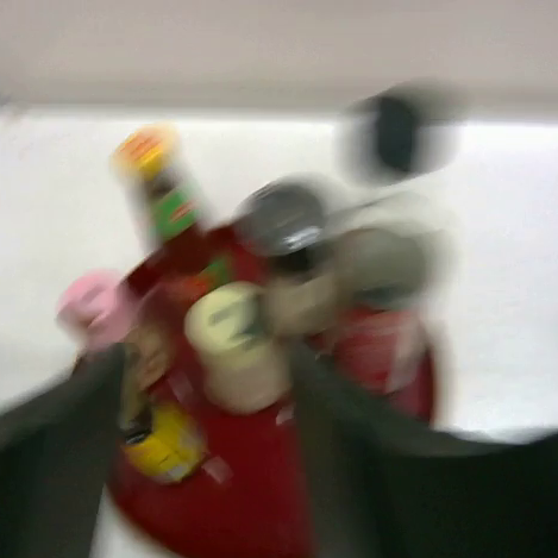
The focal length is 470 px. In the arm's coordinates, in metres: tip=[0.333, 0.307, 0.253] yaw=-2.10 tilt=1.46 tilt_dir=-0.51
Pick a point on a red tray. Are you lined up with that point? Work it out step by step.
Red tray: pixel (237, 514)
Going straight down, the gripper lands at: (280, 491)
Error right in the image ≈ -0.032 m
Error up in the image ≈ -0.014 m
Image right, in the arm's axes = (cos(yaw), sin(yaw)) = (cos(-2.10), sin(-2.10)) = (-0.505, -0.863)
Image up, in the arm's axes = (-sin(yaw), cos(yaw)) = (0.863, -0.505)
Move = error right · image right + error up · image up = -0.032 · (-0.505, -0.863) + (-0.014) · (0.863, -0.505) = (0.004, 0.035) m
Target = tip + move = (0.333, 0.307) + (0.004, 0.035) = (0.337, 0.342) m
Distance to move = √(0.004² + 0.035²) = 0.035 m
Lined up (within 0.02 m)? 0.035 ≥ 0.02, so no
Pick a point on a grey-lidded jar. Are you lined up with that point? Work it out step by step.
Grey-lidded jar: pixel (282, 223)
Going straight down, the gripper lands at: (280, 491)
Error right in the image ≈ 0.025 m
Error up in the image ≈ 0.133 m
Image right, in the arm's axes = (cos(yaw), sin(yaw)) = (cos(-2.10), sin(-2.10)) = (-0.505, -0.863)
Image up, in the arm's axes = (-sin(yaw), cos(yaw)) = (0.863, -0.505)
Move = error right · image right + error up · image up = 0.025 · (-0.505, -0.863) + 0.133 · (0.863, -0.505) = (0.102, -0.089) m
Target = tip + move = (0.333, 0.307) + (0.102, -0.089) = (0.435, 0.218) m
Distance to move = √(0.102² + (-0.089)²) = 0.135 m
Lined up (within 0.02 m)? 0.135 ≥ 0.02, so no
